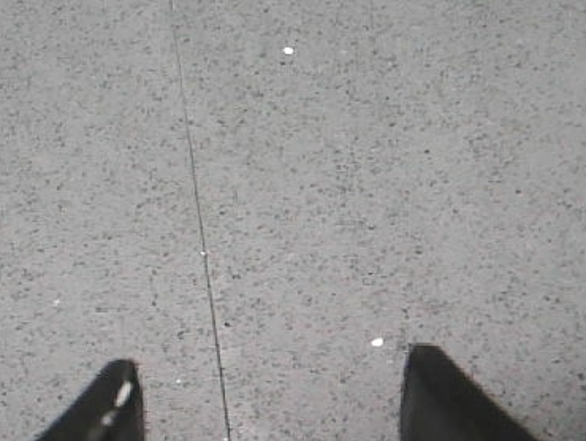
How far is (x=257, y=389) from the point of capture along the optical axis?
1.160 feet

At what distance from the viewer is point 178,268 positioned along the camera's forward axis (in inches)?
15.31

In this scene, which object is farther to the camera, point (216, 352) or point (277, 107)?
point (277, 107)

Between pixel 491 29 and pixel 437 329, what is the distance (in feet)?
0.561

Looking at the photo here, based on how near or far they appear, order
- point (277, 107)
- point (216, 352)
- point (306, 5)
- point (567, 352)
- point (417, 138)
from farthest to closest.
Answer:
point (306, 5) > point (277, 107) > point (417, 138) > point (216, 352) > point (567, 352)

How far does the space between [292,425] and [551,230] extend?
14.7 cm

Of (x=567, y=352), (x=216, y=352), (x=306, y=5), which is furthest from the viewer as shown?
(x=306, y=5)

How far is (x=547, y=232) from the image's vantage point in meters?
0.362

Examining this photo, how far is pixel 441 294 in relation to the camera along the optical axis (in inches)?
14.09

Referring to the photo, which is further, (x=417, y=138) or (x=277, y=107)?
(x=277, y=107)

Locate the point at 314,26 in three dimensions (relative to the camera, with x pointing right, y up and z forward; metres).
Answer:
(0.012, 0.111, 0.445)

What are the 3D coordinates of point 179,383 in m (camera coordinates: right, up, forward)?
(-0.052, -0.075, 0.361)

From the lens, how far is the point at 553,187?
37.2 cm

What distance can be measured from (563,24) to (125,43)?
9.77 inches

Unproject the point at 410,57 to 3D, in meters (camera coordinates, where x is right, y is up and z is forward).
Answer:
(0.064, 0.088, 0.422)

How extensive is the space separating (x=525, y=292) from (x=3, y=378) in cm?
24.8

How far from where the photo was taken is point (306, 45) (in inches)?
17.31

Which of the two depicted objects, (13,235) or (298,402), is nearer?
(298,402)

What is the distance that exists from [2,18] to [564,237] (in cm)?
36.7

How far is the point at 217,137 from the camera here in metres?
0.422

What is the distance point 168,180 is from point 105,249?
0.163 feet

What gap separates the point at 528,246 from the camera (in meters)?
0.361

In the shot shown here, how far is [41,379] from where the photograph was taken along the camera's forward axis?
374mm
